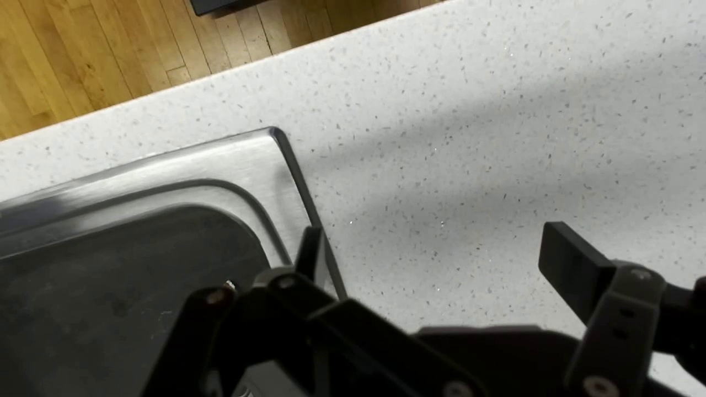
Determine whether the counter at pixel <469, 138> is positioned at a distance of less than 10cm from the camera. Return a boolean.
False
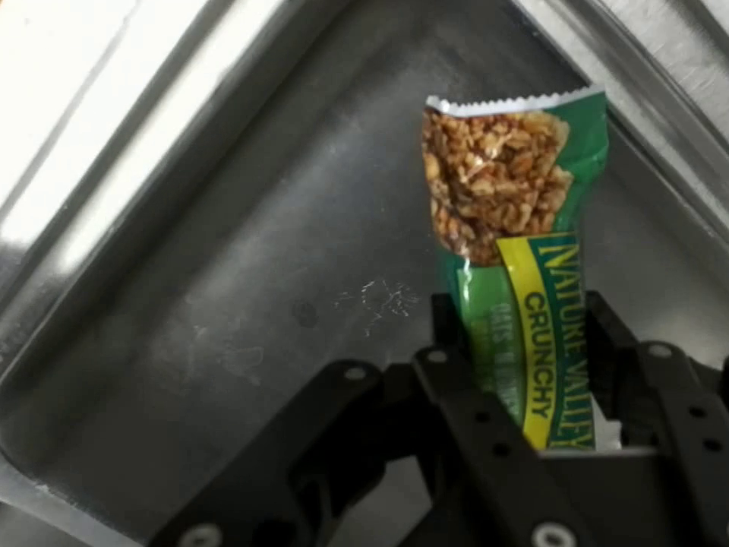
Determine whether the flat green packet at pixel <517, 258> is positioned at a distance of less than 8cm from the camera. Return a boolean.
False
